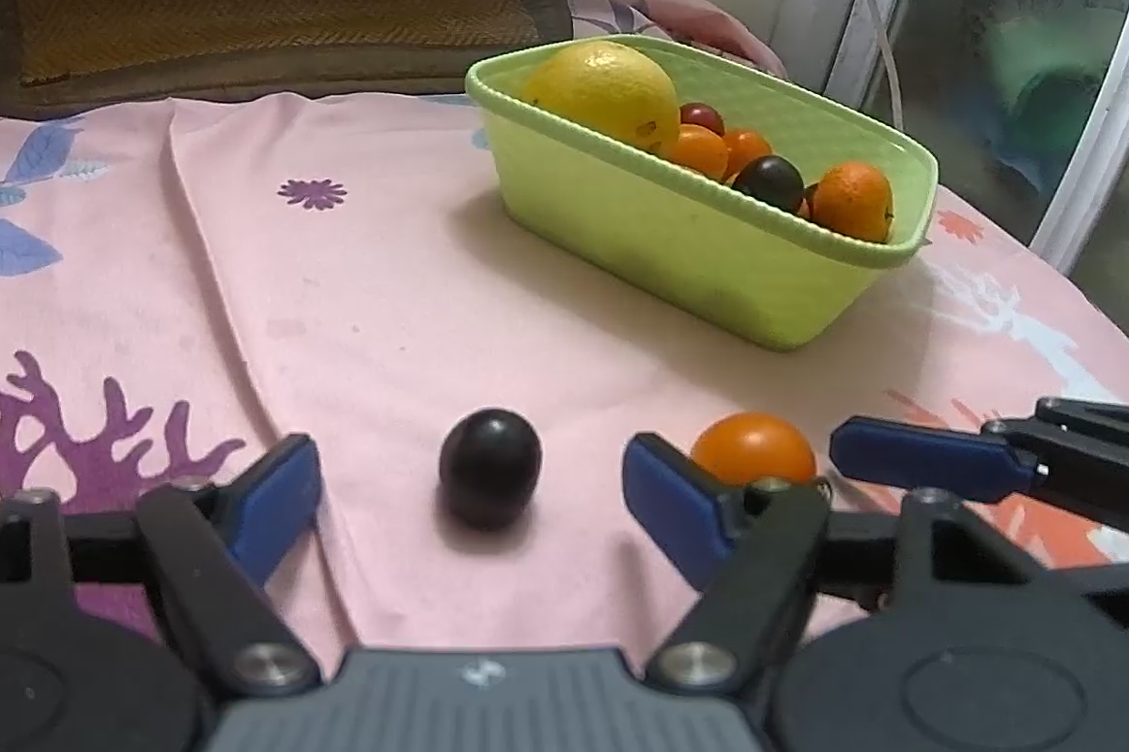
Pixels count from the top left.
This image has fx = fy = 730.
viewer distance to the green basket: 214 mm
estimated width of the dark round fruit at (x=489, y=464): 21 mm
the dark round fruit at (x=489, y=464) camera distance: 148 mm
